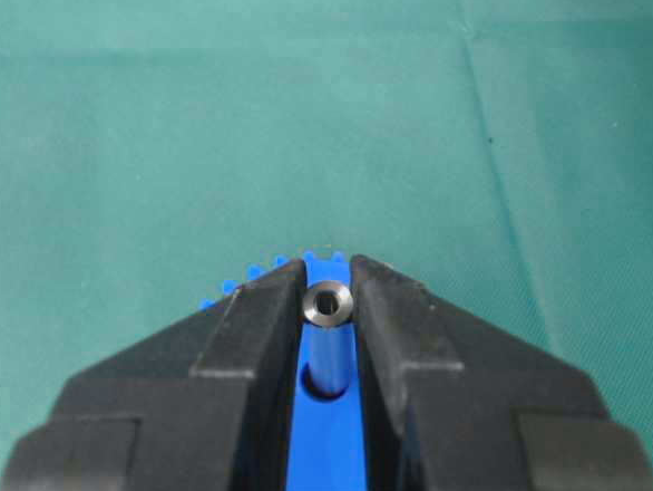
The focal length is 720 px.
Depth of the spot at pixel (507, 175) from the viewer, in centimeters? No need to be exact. ~25 cm
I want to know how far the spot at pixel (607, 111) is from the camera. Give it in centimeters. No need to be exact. ~26 cm
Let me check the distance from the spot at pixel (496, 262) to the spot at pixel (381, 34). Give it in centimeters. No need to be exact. ~10 cm
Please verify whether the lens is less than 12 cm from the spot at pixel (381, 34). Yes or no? no
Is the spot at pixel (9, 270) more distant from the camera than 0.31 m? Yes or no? no
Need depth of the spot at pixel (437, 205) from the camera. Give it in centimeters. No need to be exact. ~25 cm
